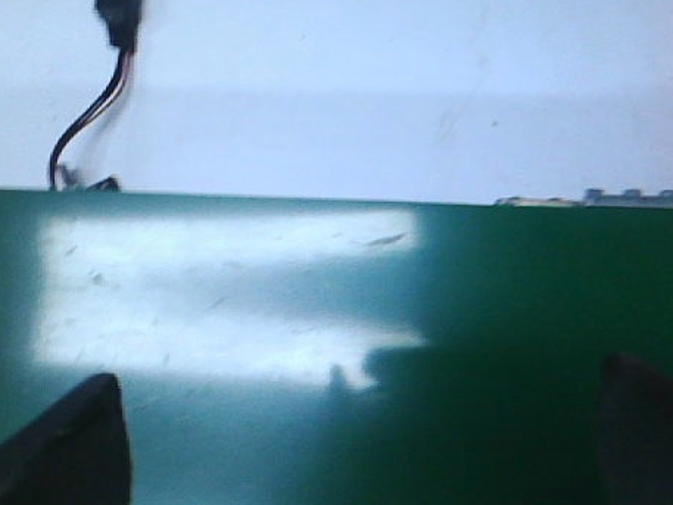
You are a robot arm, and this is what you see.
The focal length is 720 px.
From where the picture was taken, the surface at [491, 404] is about 0.270 meters away.
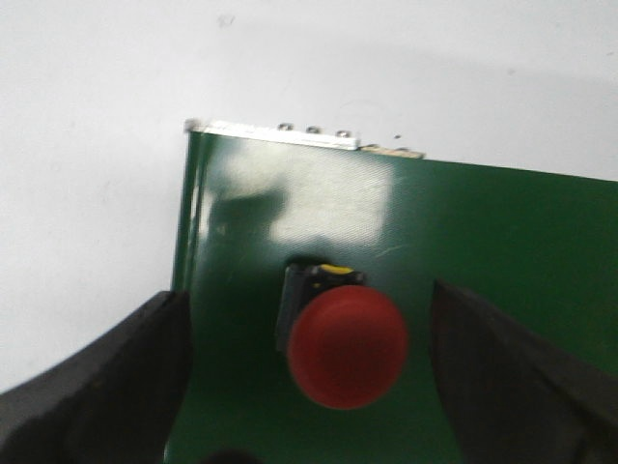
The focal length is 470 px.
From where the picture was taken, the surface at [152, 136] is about 0.277 meters away.
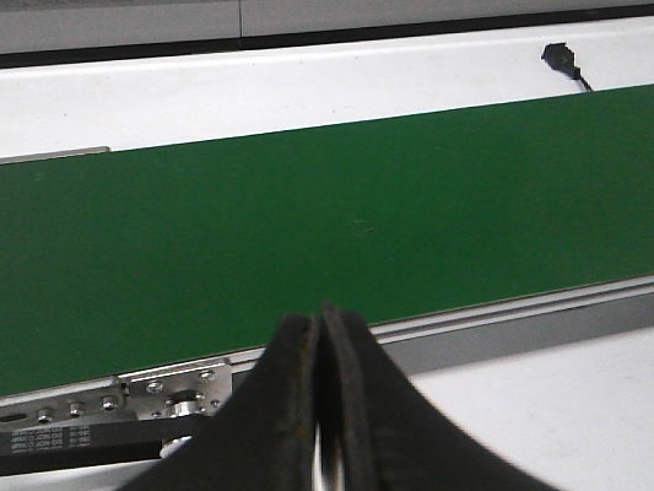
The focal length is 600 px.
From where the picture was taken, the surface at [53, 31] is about 0.497 meters away.
